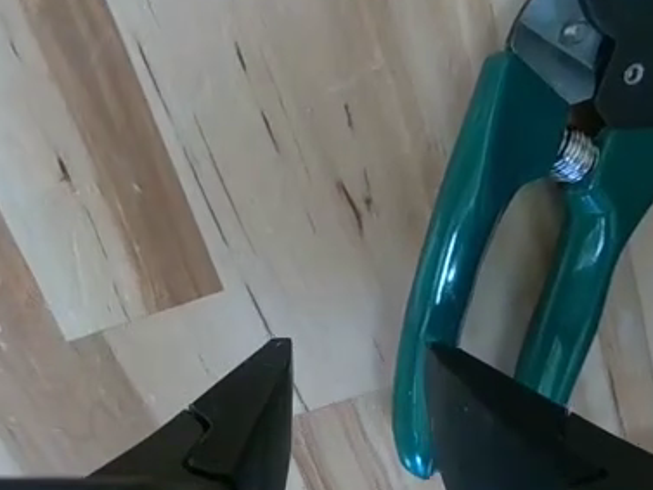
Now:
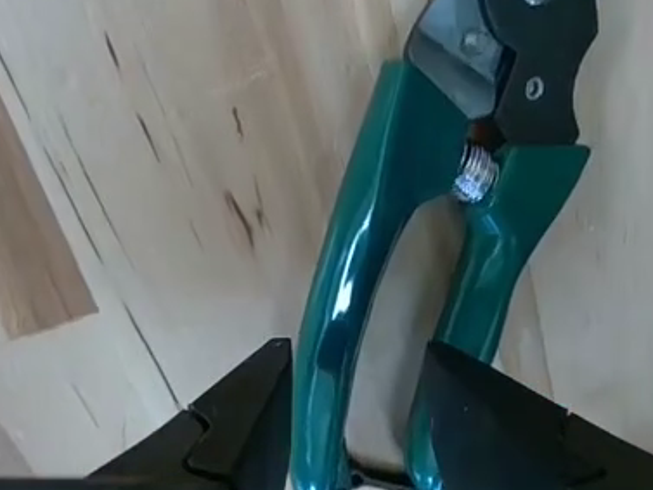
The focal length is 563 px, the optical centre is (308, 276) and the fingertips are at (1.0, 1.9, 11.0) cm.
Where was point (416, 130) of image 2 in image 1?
[517, 118]
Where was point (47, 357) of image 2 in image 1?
[178, 330]
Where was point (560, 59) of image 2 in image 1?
out of view
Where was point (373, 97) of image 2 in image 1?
[476, 89]
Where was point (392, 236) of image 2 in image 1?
[494, 218]
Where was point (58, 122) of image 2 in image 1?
[194, 121]
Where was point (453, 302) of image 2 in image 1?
[552, 284]
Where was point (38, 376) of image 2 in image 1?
[170, 347]
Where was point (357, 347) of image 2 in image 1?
[460, 327]
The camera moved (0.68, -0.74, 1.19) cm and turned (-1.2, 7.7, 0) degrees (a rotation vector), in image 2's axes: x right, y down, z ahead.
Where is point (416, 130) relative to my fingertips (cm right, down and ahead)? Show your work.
Same point in image 1: (517, 118)
Lens distortion: small, but there's too little parallax to triangulate reliably
Depth ≈ 10.7 cm
Right of the camera = (x - centre x) · depth / focal length = (416 - 308) · 10.7 / 563 = 2.1 cm
Down from the camera = (y - centre y) · depth / focal length = (130 - 276) · 10.7 / 563 = -2.8 cm
From the fingertips = (right, down, depth) - fingertips = (2.1, -2.8, 10.7) - (1.0, 1.9, 11.0) = (1.1, -4.7, -0.3) cm
Would closing now pinch that exact spot? no
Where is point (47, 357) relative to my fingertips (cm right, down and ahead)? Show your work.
Same point in image 1: (178, 330)
Lens distortion: small
Without the rotation = (178, 330) rotated by (1.2, -7.7, 0) degrees = (96, 320)
Disparity in x = 96 - 47 = 49 px
Pixels from centre = 96 - 308 = -212 px
Depth = (focal length · move right - pixels from centre · move ahead) / disparity = (563 · 0.68 - (-212) · 1.19) / 49 = (382.84 - (-252.28)) / 49 = 635.12 / 49 = 13.0 cm
Right of the camera = (x - centre x) · depth / focal length = (47 - 308) · 13.0 / 563 = -6.0 cm
Down from the camera = (y - centre y) · depth / focal length = (357 - 276) · 13.0 / 563 = 1.9 cm
From the fingertips = (right, down, depth) - fingertips = (-6.0, 1.9, 13.0) - (1.0, 1.9, 11.0) = (-7.0, 0.0, 2.0) cm
Would closing now pinch that exact spot? no
